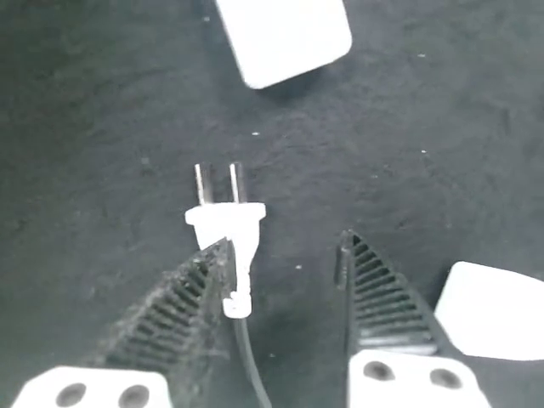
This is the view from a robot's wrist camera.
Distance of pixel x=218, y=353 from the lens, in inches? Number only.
5.8
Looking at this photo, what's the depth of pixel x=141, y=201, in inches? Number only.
5.1
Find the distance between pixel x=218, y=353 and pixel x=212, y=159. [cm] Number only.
7.4
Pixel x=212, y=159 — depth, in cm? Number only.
13.0
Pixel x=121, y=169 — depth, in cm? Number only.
12.7
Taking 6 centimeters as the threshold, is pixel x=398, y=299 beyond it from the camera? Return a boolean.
True
